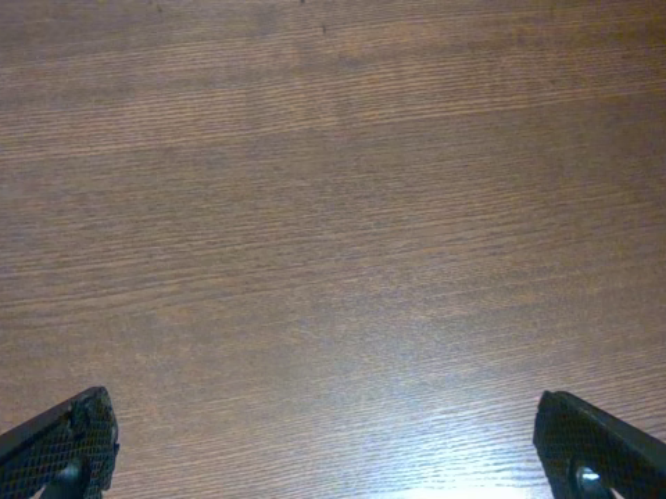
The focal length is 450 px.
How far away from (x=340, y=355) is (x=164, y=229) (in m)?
0.142

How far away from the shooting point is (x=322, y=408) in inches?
11.76

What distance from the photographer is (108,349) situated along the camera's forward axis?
0.281m

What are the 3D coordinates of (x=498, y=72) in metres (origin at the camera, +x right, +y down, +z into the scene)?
(0.122, -0.130, 0.330)

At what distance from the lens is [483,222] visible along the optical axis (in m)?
0.322

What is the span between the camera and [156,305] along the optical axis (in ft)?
0.941

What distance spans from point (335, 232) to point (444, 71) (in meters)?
0.143

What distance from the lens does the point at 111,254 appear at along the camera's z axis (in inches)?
11.20

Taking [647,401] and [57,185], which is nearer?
[57,185]

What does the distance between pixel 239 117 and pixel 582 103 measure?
0.255 m

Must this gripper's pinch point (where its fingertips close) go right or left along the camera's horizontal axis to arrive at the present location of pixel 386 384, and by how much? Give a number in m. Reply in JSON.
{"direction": "right", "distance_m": 0.037}

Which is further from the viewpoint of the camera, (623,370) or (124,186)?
(623,370)

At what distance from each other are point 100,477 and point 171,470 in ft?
0.734

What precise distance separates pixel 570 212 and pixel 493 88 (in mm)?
109

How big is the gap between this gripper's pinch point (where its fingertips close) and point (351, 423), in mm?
222

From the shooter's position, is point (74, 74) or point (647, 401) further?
point (647, 401)

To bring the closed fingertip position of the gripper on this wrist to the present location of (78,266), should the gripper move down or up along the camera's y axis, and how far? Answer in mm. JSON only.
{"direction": "up", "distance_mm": 24}

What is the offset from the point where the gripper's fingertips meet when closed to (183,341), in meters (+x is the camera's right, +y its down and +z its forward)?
(-0.095, 0.025, 0.193)

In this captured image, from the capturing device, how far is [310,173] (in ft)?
1.003

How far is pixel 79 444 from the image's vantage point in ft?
0.265

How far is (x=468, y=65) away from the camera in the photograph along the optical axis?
327 millimetres

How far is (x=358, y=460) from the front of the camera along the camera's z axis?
0.300 metres

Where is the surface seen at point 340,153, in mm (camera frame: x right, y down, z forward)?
(5, -66, 310)

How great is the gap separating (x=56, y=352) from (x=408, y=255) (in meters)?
0.235

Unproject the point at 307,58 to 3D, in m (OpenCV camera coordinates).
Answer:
(-0.018, -0.132, 0.310)
